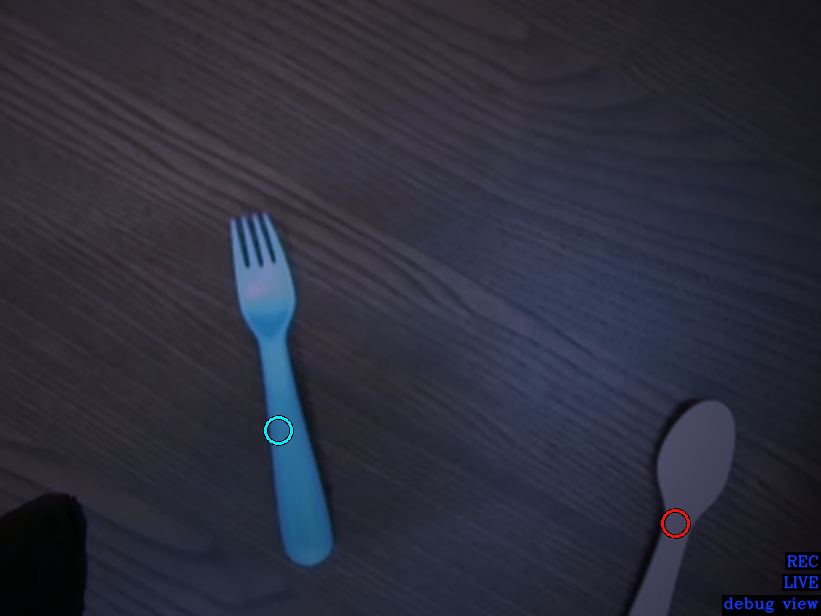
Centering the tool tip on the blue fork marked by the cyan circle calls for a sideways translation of 8.1cm to the left.
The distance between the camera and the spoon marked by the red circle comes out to 34.5cm.
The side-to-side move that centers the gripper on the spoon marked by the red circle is 9.8cm to the right.
